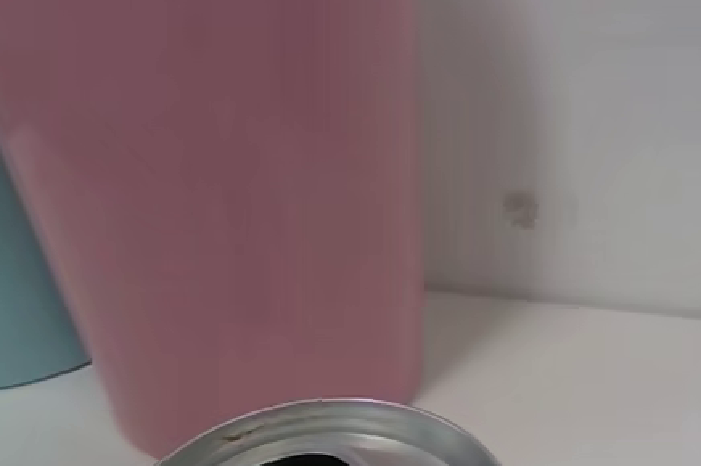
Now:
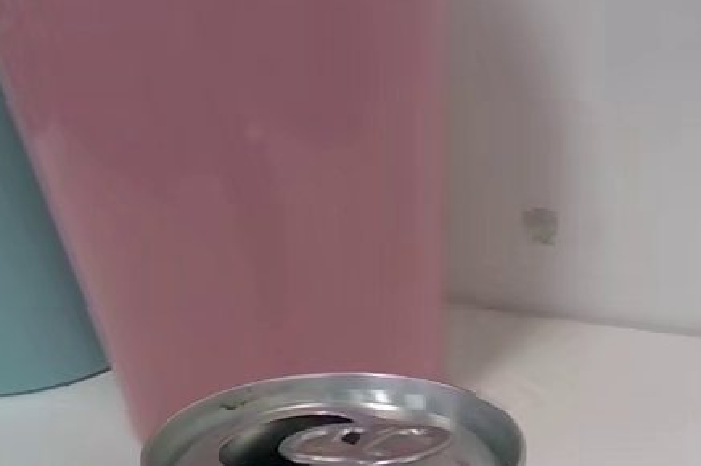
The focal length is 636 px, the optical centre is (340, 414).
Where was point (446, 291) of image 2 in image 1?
[427, 277]
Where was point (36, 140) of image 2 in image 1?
[6, 140]
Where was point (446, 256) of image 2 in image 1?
[426, 241]
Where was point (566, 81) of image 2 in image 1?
[541, 63]
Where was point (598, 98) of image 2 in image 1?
[574, 80]
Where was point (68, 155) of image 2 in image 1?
[39, 154]
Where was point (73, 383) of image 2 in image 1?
[56, 380]
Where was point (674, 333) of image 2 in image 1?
[654, 313]
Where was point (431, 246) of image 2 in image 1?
[409, 235]
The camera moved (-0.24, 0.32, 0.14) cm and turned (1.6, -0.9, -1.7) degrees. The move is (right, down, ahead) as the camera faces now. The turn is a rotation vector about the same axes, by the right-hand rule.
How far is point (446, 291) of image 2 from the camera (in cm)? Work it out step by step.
Same point in image 1: (427, 277)
Lens distortion: small
Corrected for the turn = (427, 277) rotated by (-1.6, 0.9, 1.7) degrees = (440, 298)
Disparity in y = 298 − 291 = 7 px, too small to triangulate
Estimated depth ≈ 35.9 cm
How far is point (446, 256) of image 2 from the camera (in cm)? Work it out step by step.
Same point in image 1: (426, 241)
Lens distortion: small
Corrected for the turn = (426, 241) rotated by (-1.6, 0.9, 1.7) degrees = (440, 262)
Disparity in x = 440 − 446 = -6 px, too small to triangulate
Estimated depth ≈ 34.7 cm
